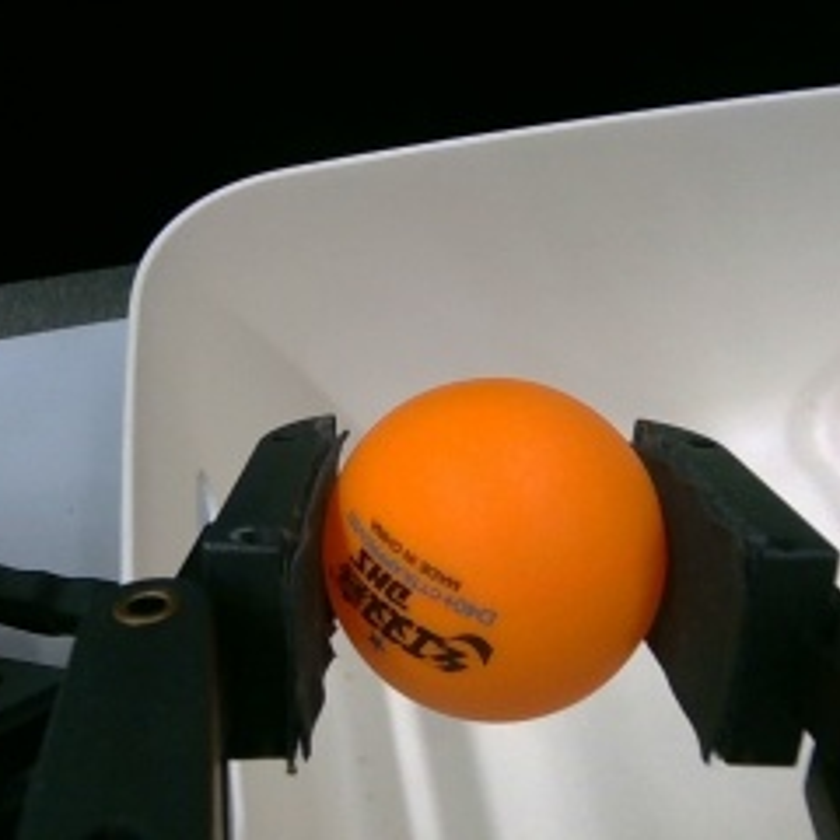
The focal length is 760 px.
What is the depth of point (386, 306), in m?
0.216
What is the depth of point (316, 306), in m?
0.208
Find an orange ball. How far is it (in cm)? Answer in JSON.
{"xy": [495, 537], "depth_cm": 7.7}
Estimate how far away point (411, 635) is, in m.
0.080
